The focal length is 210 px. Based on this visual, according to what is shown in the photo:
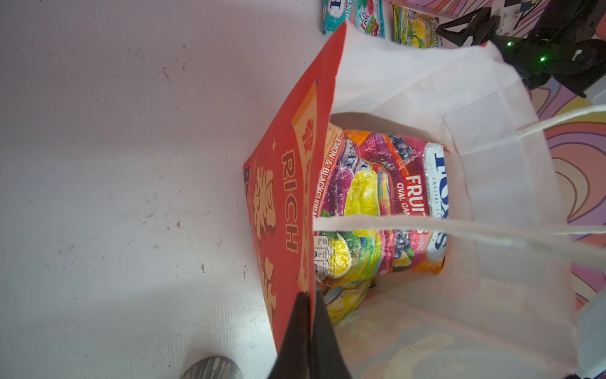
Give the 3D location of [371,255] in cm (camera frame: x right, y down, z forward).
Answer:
(5.5, 5.3, 17.4)

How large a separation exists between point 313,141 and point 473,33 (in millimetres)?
521

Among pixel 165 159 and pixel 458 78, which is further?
pixel 165 159

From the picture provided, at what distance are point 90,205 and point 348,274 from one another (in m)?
0.309

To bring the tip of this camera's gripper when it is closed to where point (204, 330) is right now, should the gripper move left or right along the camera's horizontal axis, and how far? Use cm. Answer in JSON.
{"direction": "left", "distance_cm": 13.2}

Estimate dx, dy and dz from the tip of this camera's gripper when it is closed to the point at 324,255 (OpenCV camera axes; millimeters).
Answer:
(16, -1, 72)

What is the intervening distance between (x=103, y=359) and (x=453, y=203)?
16.21 inches

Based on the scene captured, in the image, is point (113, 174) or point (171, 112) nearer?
point (113, 174)

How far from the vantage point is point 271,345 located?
1.010 ft

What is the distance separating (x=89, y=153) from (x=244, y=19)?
11.57 inches

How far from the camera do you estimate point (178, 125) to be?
0.300 metres

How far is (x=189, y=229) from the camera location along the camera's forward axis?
0.950 ft

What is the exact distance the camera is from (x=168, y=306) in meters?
0.271

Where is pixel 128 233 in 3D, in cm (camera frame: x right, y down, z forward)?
(-22.1, 5.6, 26.5)

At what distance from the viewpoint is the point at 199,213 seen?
0.972 feet

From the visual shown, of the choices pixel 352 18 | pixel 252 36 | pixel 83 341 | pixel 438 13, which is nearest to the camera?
pixel 83 341

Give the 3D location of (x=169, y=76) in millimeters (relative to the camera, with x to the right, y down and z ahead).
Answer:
(-194, -146, 304)

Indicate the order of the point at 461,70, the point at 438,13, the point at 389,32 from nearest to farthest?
the point at 461,70 → the point at 389,32 → the point at 438,13

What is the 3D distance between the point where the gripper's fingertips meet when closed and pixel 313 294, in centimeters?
1.8

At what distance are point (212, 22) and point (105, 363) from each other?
1.472 ft

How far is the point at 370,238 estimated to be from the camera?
0.176 meters

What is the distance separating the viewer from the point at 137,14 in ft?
0.980

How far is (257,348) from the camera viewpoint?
0.988 feet

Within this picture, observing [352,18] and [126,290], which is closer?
[126,290]

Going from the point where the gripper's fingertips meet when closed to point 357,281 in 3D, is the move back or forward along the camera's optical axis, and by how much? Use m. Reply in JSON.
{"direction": "forward", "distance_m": 0.098}

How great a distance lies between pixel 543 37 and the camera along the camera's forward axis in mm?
361

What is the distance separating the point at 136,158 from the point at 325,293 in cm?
28.3
